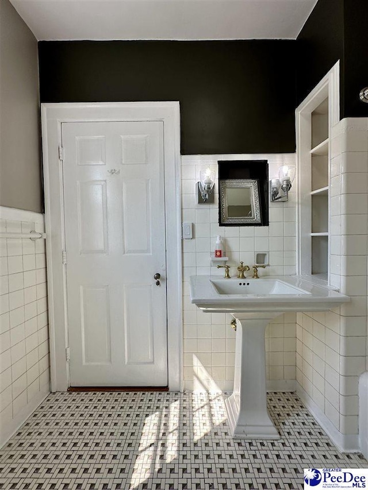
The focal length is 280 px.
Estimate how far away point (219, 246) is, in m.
2.113
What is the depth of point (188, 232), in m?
2.150
